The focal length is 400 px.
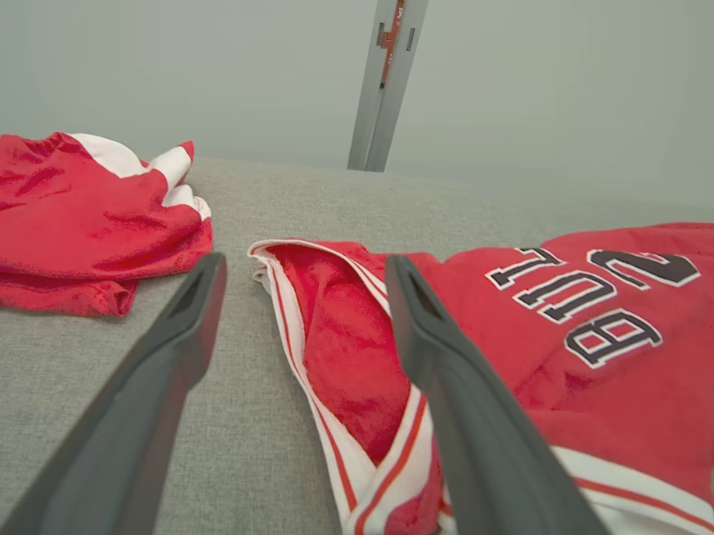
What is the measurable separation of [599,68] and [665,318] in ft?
2.192

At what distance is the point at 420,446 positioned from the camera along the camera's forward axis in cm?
15.1

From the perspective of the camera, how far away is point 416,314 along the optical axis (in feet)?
0.289

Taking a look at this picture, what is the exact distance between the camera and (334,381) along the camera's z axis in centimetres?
19.8

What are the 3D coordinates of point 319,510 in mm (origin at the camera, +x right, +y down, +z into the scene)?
(-16, 102, 171)

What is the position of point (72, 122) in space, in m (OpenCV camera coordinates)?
(-0.500, -0.258, 0.619)

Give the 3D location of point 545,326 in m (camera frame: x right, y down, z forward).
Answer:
(0.097, 0.030, 0.226)

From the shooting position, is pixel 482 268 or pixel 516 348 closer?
pixel 516 348

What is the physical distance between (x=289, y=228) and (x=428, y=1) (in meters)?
0.530

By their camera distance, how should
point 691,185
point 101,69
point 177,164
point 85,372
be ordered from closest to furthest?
point 85,372, point 177,164, point 101,69, point 691,185

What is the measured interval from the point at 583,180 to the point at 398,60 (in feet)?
1.572

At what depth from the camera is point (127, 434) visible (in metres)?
0.058

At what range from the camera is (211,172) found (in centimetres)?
38.7

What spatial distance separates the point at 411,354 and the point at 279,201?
0.952 ft

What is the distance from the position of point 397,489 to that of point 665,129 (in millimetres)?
988

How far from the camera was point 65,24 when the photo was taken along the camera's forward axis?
53.3 centimetres

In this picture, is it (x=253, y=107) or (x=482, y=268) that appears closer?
(x=482, y=268)

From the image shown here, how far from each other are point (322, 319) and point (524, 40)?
27.60 inches

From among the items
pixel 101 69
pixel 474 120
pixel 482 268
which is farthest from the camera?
pixel 474 120

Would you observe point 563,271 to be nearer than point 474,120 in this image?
Yes

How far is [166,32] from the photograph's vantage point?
57.5 cm

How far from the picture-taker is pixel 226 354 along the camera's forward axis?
0.697 feet

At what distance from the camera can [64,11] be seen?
525 millimetres
